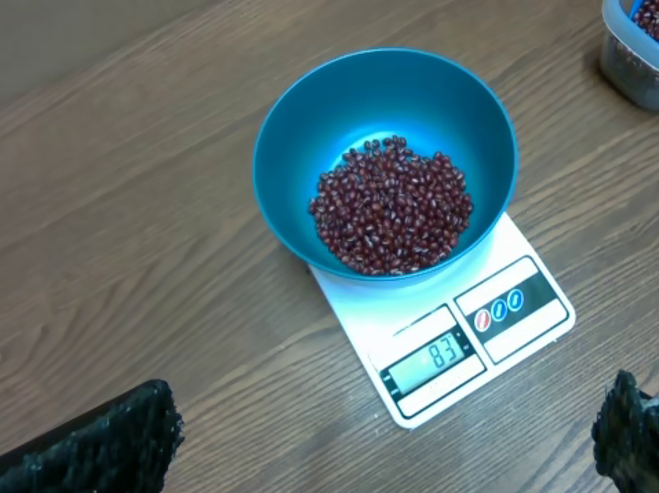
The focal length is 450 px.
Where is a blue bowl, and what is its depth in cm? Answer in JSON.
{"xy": [386, 91], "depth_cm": 33.0}
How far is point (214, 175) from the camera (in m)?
0.403
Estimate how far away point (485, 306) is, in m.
0.327
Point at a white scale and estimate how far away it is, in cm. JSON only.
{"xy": [441, 329], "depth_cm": 32.3}
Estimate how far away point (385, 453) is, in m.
0.313
